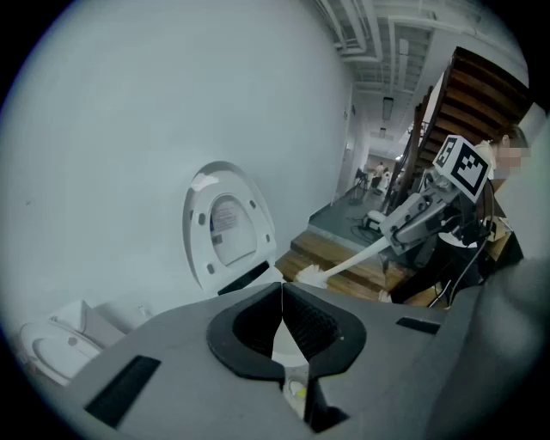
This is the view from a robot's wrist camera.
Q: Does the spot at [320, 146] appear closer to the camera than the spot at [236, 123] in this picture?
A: Nope.
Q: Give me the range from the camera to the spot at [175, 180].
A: 15.9 inches.
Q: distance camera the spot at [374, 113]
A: 93.4 inches.
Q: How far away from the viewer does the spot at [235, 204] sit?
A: 22.3 inches.
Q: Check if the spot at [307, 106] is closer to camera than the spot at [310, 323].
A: Nope.
